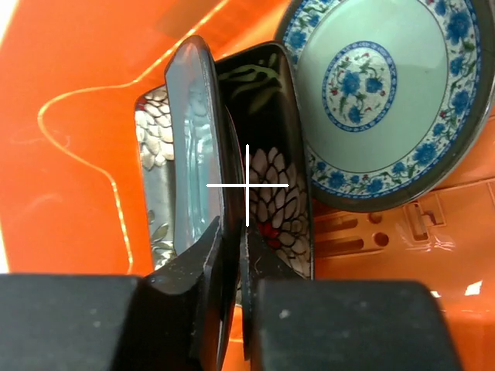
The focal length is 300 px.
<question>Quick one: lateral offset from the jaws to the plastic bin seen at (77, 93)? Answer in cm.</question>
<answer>Left 15.3 centimetres.</answer>
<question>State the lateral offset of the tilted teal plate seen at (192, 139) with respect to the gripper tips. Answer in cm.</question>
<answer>Left 2.3 centimetres.</answer>
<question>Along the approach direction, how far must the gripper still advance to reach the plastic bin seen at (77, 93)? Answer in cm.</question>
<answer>16.3 centimetres.</answer>
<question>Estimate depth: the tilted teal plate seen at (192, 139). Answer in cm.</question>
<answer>16.1 centimetres.</answer>
